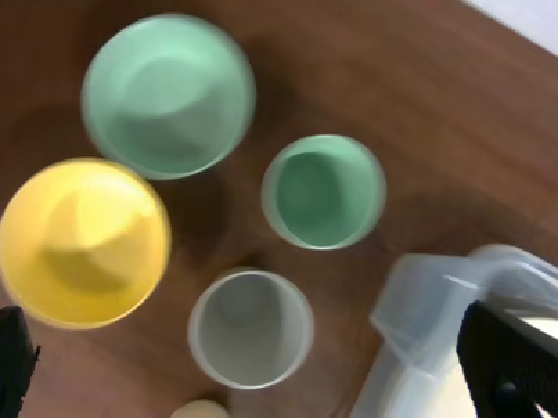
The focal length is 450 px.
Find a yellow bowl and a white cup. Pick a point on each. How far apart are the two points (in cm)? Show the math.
Yellow bowl: at (85, 223), depth ≈ 36.2 cm
White cup: at (251, 325), depth ≈ 37.5 cm
Difference in the image plane ≈ 16.0 cm
Depth difference = 37.5 - 36.2 = 1.3 cm
Total distance = √(difference in the image plane² + depth difference²) = √(16.0² + 1.3²) = 16.1 cm
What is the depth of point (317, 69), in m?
0.396
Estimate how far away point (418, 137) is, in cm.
40.0
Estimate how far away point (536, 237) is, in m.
0.405
